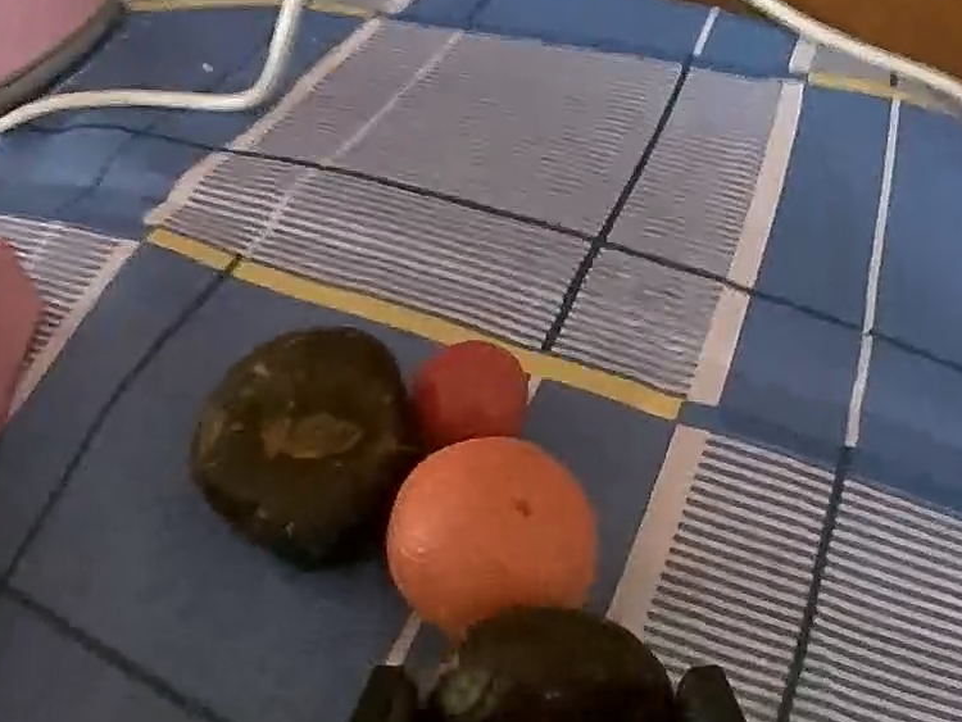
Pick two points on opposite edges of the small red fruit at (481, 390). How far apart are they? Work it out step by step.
True size: about 2.6 cm
Opposite edges: (413, 402), (529, 382)
Size in the image = sqrt((529 - 413)^2 + (402 - 382)^2) = 118 px
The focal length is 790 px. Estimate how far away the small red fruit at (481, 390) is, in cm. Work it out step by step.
Depth = focal length * true size / size in the image = 790 * 2.6 / 118 = 17.4 cm
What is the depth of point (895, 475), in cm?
18.1
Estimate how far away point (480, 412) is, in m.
0.166
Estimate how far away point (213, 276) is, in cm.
20.9
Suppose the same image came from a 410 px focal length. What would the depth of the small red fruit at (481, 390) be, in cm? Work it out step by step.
Depth = focal length * true size / size in the image = 410 * 2.6 / 118 = 9.0 cm
